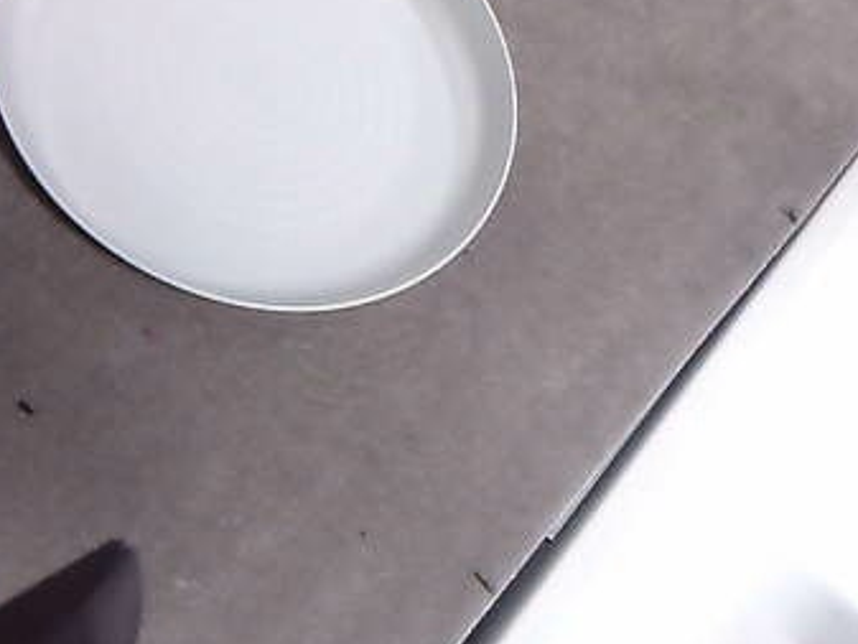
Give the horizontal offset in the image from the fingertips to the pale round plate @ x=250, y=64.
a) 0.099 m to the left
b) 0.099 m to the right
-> a) 0.099 m to the left
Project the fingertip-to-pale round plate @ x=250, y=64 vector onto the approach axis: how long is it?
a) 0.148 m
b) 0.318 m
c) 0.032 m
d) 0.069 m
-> b) 0.318 m
